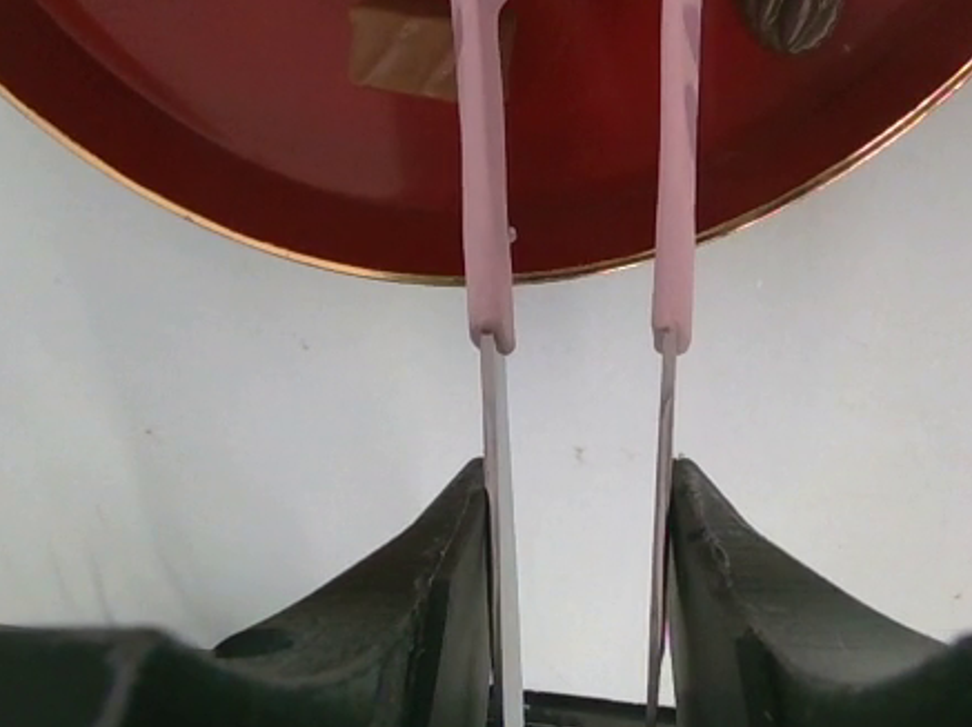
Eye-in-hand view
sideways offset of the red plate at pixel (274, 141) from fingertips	80 millimetres left
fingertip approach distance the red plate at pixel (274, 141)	107 millimetres
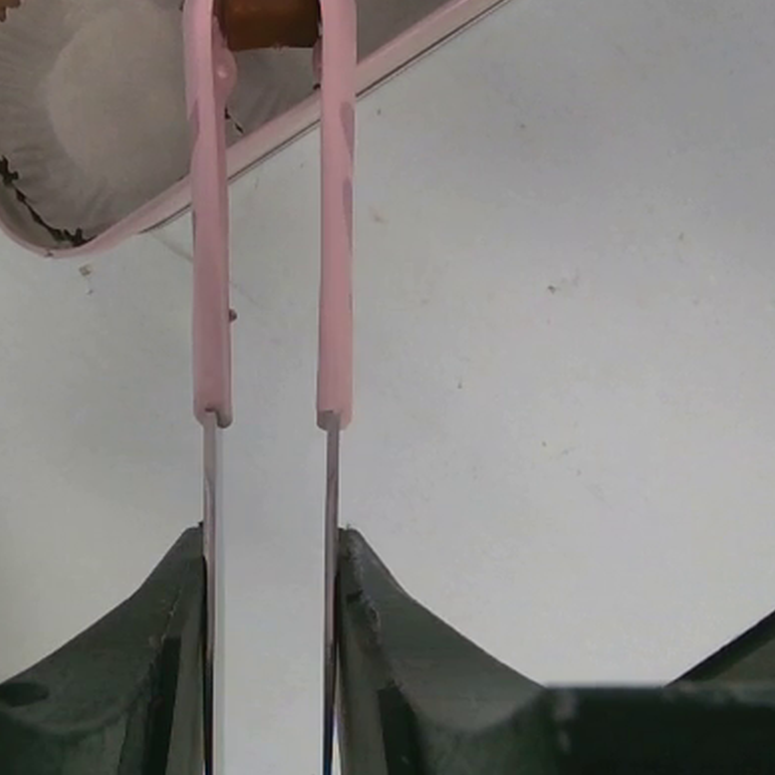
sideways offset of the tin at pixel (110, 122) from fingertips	47 millimetres left
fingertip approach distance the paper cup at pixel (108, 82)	137 millimetres
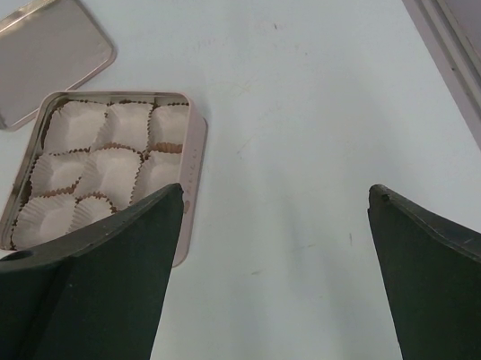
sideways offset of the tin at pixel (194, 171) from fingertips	89 millimetres left
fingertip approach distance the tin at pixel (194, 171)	145 millimetres
